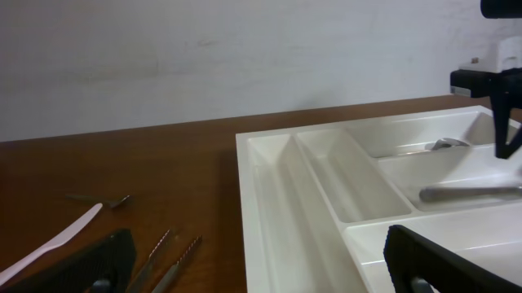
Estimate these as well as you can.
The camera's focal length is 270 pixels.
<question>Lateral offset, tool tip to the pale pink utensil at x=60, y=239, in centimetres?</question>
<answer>That's 25.1 cm left.</answer>
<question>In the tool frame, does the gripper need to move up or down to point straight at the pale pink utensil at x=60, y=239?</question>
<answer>It's down in the gripper's frame.</answer>
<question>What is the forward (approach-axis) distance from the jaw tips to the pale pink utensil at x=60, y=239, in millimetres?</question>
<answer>171 mm along the approach axis.</answer>
